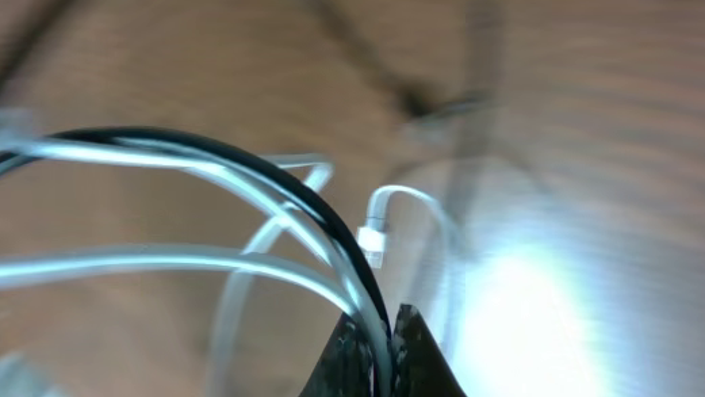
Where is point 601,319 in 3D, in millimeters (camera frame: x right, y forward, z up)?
(131, 225, -63)

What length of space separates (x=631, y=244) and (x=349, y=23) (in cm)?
19.9

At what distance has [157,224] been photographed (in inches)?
16.95

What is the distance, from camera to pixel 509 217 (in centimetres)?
24.0

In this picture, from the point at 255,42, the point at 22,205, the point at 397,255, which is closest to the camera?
the point at 397,255

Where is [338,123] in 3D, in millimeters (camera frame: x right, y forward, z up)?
(-8, 289, 49)

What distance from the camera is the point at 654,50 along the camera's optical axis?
0.19m

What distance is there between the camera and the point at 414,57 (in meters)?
0.25

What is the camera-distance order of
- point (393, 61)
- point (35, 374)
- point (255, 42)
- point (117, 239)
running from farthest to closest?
point (35, 374) > point (117, 239) > point (255, 42) > point (393, 61)

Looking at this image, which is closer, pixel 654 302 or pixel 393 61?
pixel 654 302

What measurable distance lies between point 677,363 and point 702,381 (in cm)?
1.3

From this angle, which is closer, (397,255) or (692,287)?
(692,287)

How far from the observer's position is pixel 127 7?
15.03 inches

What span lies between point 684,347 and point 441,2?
8.45 inches

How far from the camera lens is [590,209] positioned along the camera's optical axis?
216 millimetres

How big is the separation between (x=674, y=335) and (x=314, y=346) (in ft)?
0.79

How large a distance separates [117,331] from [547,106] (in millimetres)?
528

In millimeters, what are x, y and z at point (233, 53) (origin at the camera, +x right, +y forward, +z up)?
(-87, 326, 107)

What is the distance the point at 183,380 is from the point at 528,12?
0.47m

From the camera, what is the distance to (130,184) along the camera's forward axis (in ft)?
1.45

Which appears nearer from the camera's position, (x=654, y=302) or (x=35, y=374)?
(x=654, y=302)

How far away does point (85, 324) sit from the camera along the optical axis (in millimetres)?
571

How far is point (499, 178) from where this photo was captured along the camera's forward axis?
238mm
